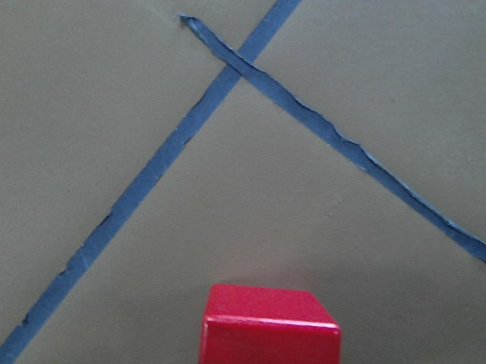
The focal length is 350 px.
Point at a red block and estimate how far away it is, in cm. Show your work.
Pixel: (254, 325)
Endpoints: (202, 324), (337, 324)
Size in pixels = 337 - 202 = 135 px
True size ≈ 4.8 cm
Distance from the camera = focal length * true size / size in pixels = 350 * 4.8 / 135 = 12.4 cm
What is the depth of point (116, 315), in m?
0.17
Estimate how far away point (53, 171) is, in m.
0.17
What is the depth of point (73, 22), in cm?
17.7
